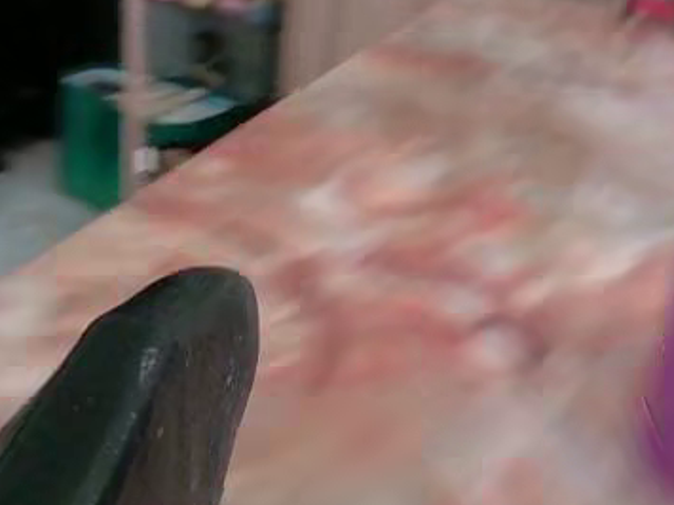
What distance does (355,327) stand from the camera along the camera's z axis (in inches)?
12.02

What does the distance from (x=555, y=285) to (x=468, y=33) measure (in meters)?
0.468

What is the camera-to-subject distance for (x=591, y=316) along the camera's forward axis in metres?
0.329

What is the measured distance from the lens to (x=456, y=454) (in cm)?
25.0

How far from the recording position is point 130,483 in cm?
6.3

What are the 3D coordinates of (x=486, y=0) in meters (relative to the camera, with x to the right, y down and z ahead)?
(0.171, -0.285, 0.855)

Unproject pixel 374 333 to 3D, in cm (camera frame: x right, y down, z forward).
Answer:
(1.6, 3.2, 30.3)

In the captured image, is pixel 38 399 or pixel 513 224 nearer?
pixel 38 399

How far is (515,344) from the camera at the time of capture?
0.305 meters

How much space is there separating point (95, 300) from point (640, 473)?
20.5 centimetres

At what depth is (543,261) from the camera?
14.43 inches

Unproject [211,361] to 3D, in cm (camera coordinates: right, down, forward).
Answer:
(-1.3, 1.2, 8.7)

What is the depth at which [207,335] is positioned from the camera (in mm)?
85

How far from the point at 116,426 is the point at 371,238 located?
305mm

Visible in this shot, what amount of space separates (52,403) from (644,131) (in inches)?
21.75

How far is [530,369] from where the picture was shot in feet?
0.957

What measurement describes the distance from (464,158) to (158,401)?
0.412m

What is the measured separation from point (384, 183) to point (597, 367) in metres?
0.170

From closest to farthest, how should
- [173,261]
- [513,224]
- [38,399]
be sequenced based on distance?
[38,399], [173,261], [513,224]

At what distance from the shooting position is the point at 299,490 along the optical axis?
233 millimetres

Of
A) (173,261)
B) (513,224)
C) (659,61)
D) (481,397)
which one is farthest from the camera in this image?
(659,61)

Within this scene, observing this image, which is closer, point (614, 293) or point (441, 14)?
point (614, 293)

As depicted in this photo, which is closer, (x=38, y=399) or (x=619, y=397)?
(x=38, y=399)
